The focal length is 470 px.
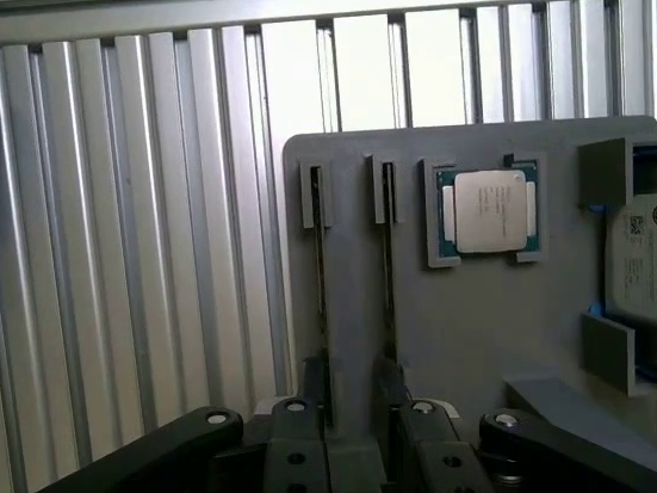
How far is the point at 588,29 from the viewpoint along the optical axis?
0.865ft

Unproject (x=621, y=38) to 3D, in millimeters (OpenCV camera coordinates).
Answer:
(165, -117, 265)

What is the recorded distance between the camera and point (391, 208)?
231mm

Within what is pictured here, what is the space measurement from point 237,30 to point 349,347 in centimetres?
18.7

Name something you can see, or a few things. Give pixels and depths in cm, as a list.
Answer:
- processor chip [487, 211]: 24.7 cm
- grey holder [466, 340]: 26.6 cm
- hard drive [651, 257]: 22.6 cm
- ram [388, 270]: 25.7 cm
- twin stick [320, 270]: 25.7 cm

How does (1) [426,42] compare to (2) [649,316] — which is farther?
(1) [426,42]

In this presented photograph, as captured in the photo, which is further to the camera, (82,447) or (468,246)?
(82,447)

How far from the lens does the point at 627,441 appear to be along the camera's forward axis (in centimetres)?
19.5

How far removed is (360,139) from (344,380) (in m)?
0.134

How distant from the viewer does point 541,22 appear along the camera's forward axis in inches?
10.48

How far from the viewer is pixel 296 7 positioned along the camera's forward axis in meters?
0.255

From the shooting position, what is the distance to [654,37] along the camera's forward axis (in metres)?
0.267

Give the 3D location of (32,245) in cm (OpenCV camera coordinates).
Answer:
(-16.9, -0.1, 25.9)

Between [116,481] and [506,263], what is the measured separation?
0.231m

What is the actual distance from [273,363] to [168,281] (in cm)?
7.6

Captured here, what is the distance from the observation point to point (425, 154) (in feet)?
0.841

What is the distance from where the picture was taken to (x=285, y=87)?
25.8 centimetres

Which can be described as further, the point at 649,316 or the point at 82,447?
the point at 82,447
